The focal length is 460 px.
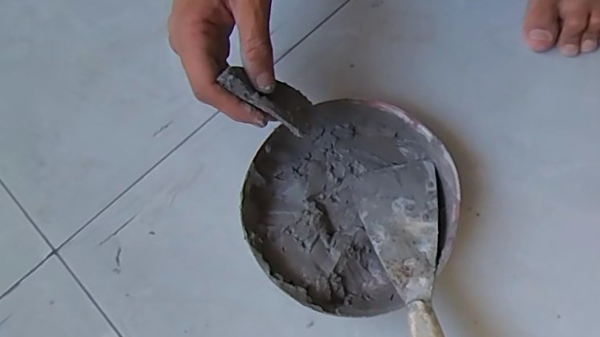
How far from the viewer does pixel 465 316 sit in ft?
1.243

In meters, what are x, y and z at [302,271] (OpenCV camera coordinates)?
(0.002, 0.083, 0.371)

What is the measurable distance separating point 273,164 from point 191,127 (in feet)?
0.301

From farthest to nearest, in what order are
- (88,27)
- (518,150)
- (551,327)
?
(88,27)
(518,150)
(551,327)

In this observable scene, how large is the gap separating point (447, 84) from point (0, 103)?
0.424m

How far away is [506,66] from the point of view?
0.434 m

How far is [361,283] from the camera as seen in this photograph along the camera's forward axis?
382 mm

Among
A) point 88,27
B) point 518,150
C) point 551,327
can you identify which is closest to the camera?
point 551,327

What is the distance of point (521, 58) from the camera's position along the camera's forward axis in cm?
43.7

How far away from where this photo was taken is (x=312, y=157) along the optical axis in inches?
16.06

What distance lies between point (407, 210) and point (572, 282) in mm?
150

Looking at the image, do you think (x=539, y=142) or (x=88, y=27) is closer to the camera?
(x=539, y=142)

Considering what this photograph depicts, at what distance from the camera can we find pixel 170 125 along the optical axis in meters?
0.432

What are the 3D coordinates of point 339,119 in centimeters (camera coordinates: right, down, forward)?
(3.6, -4.4, 41.9)

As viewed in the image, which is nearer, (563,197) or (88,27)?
(563,197)

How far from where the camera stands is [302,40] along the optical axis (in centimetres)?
44.8

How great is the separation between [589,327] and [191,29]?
0.381 metres

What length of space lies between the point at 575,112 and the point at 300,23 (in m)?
0.270

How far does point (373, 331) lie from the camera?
1.237 feet

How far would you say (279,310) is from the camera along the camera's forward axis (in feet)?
1.256

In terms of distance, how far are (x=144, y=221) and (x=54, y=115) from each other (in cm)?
13.6

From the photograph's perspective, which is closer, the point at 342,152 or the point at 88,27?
the point at 342,152

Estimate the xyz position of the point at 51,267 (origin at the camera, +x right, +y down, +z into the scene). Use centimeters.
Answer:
(-21.6, 8.6, 40.1)
